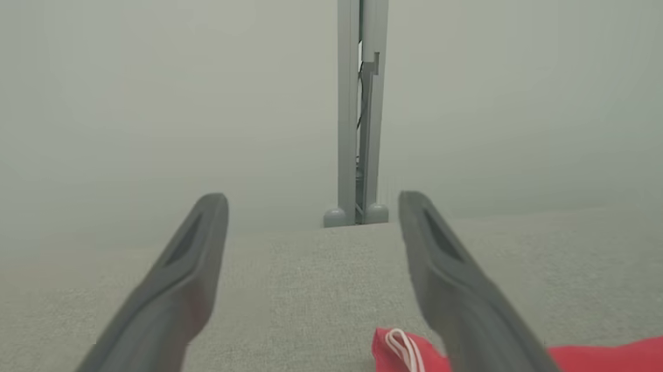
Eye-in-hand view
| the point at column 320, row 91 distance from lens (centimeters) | 64.8 |
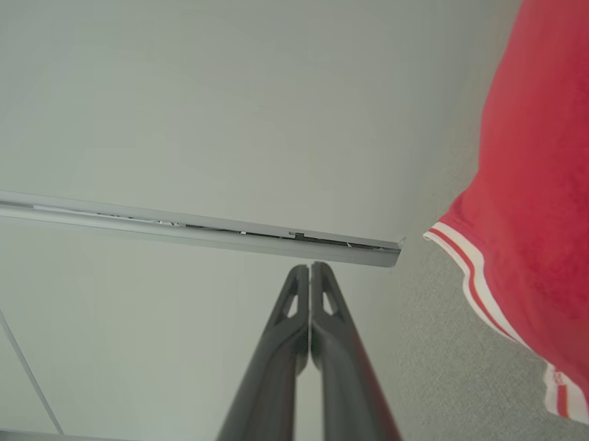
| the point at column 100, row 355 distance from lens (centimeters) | 83.0 |
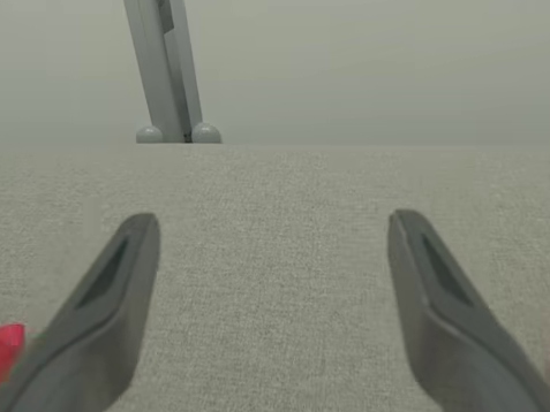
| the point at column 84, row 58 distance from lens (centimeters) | 70.9 |
